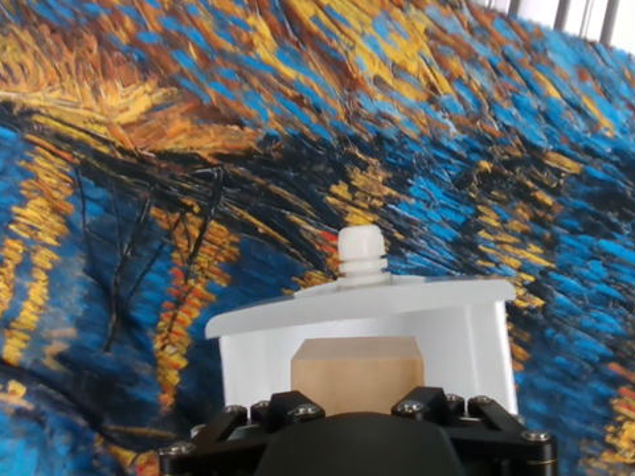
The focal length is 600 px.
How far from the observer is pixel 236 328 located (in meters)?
0.336

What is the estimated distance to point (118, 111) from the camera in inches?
21.07

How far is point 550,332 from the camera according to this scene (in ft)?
1.667

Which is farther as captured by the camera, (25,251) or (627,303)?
(25,251)

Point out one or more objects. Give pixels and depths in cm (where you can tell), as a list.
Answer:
- knob (363,251): 35.4 cm
- cloth (132,158): 53.6 cm
- block (357,366)

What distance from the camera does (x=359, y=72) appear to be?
522 mm

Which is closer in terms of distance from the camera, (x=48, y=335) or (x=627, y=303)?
(x=627, y=303)

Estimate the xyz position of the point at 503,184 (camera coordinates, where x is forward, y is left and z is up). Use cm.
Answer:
(51.2, -16.2, 4.7)

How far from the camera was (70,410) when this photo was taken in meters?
0.535

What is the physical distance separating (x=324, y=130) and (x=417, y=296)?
0.780ft

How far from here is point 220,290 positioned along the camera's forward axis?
1.742 ft

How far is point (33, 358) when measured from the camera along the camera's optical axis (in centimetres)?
53.9

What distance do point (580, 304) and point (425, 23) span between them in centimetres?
28.0

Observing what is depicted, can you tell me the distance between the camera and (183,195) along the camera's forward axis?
534mm

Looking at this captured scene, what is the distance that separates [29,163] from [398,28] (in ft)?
1.117

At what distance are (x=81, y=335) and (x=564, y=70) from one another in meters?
0.478

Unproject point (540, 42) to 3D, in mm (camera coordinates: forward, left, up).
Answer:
(509, -193, 169)

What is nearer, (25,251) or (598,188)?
(598,188)
